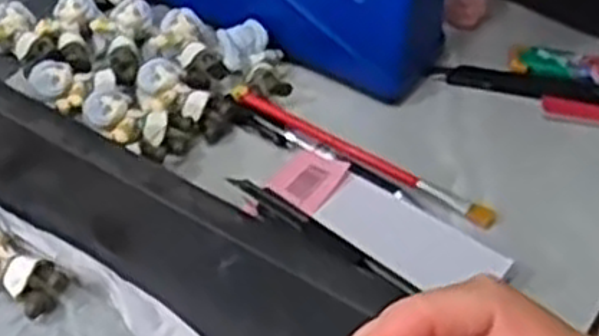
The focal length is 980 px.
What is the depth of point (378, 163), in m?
0.56
